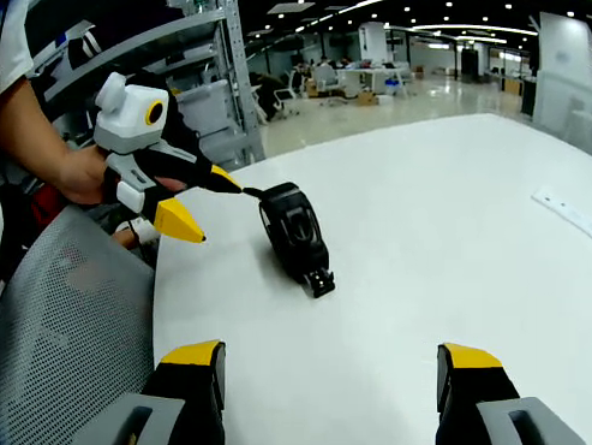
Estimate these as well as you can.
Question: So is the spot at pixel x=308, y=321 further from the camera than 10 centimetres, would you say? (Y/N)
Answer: Y.

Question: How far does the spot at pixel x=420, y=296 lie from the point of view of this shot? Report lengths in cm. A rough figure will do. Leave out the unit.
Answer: 21

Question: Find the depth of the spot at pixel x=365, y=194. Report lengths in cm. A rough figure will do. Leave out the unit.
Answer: 39

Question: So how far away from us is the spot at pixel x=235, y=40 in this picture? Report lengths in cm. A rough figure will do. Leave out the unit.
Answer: 79

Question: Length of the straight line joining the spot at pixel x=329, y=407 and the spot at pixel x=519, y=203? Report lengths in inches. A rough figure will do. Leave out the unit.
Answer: 14

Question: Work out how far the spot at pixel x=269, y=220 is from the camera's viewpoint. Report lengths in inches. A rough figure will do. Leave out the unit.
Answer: 11

